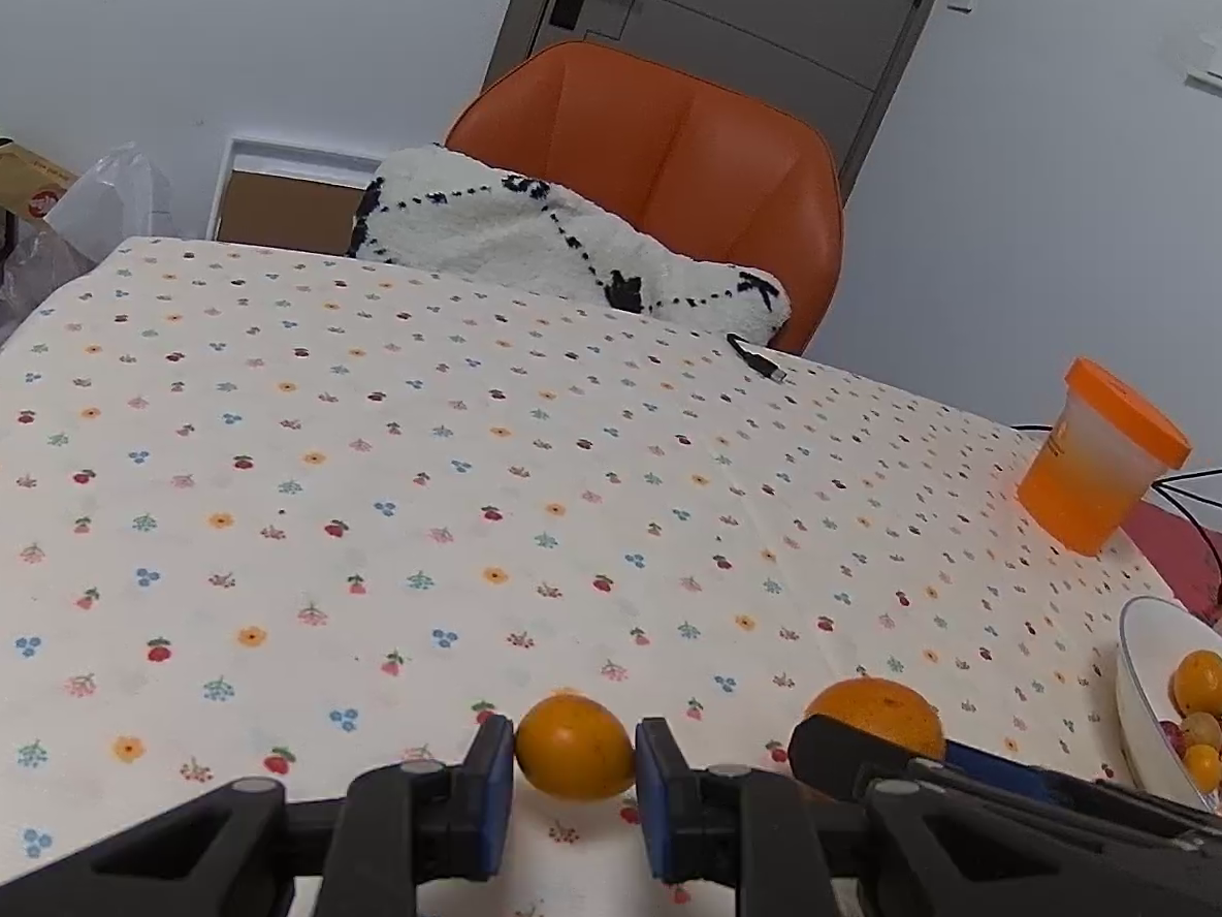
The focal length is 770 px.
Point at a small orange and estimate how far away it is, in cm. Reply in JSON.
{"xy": [572, 748], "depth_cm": 14.8}
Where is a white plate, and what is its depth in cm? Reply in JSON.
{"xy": [1132, 681], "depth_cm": 25.3}
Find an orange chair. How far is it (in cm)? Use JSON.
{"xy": [668, 154], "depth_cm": 83.6}
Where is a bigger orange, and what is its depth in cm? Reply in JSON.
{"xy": [879, 712], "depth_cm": 19.8}
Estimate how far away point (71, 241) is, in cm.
111.1
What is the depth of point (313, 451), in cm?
26.0
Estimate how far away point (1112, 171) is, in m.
0.924
